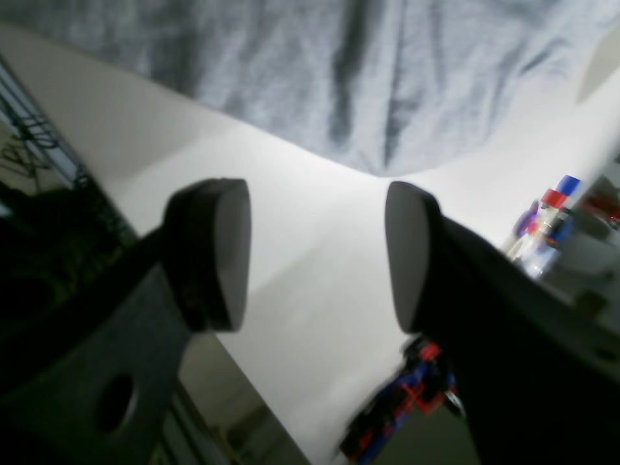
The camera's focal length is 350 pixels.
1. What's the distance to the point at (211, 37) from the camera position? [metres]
0.127 m or so.
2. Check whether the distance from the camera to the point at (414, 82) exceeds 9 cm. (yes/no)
yes
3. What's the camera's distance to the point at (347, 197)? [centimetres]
Around 24.8 cm.
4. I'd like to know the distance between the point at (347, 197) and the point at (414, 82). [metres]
Roughly 0.085 m.
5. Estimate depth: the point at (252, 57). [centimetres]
Its depth is about 14.2 cm.
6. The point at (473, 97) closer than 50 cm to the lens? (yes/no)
yes
